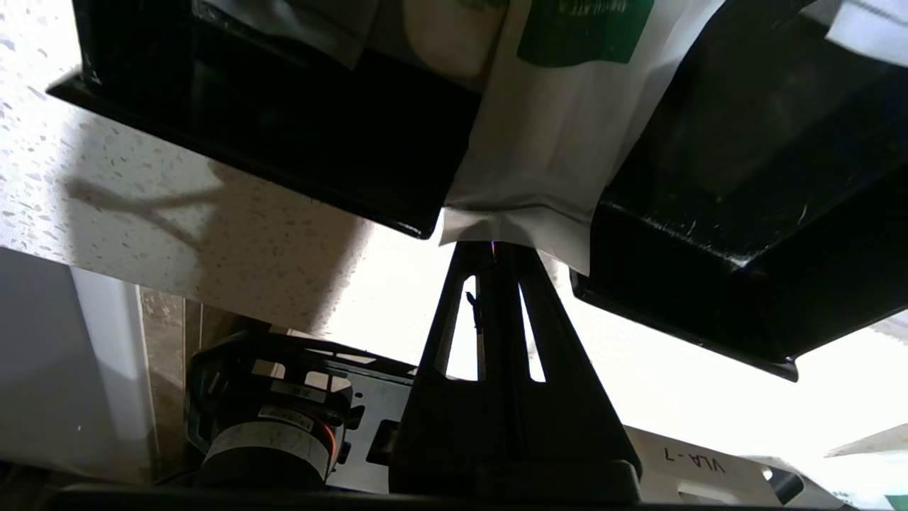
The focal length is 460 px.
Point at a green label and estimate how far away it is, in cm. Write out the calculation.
Pixel: (578, 30)
Edge pixels: (523, 33), (640, 33)
Size in pixels = 640 - 523 = 117 px
Physical size ~ 2.8 cm
Depth = focal length * physical size / size in pixels = 460 * 2.8 / 117 = 11.0 cm
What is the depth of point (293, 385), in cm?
34.6
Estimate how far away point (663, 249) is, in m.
0.159
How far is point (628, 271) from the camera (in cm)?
14.2
